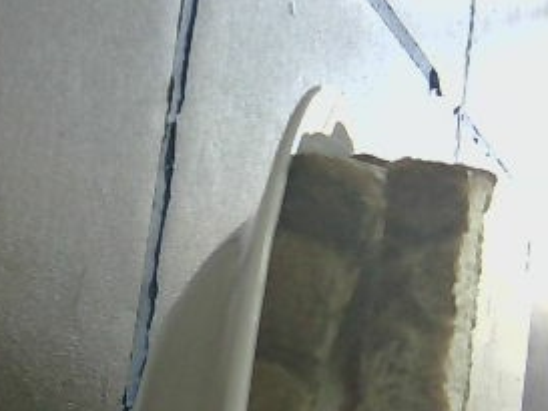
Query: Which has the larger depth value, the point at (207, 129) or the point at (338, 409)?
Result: point at (207, 129)
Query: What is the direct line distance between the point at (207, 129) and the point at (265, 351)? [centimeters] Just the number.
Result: 13.8
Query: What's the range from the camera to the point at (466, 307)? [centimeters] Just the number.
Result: 17.5
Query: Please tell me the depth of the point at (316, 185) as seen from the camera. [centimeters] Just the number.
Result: 17.9
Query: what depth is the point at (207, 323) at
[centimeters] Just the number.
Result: 17.1
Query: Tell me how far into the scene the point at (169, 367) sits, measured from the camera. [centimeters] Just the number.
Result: 17.1
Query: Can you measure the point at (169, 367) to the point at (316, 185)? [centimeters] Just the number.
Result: 4.4
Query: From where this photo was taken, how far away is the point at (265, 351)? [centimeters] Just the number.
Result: 16.8
